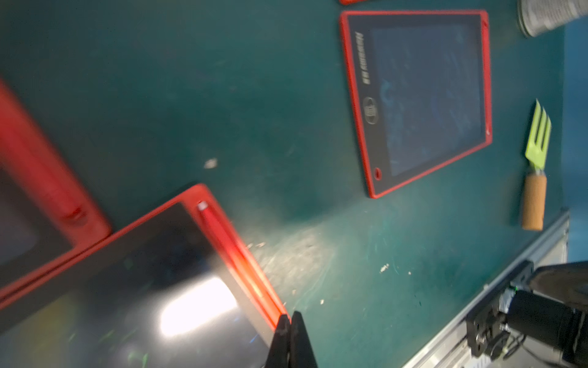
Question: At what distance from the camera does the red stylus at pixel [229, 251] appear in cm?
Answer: roughly 13.7 centimeters

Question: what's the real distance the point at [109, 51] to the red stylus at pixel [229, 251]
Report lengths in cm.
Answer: roughly 12.0 centimeters

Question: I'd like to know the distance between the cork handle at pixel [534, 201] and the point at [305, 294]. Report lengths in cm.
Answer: roughly 38.6 centimeters

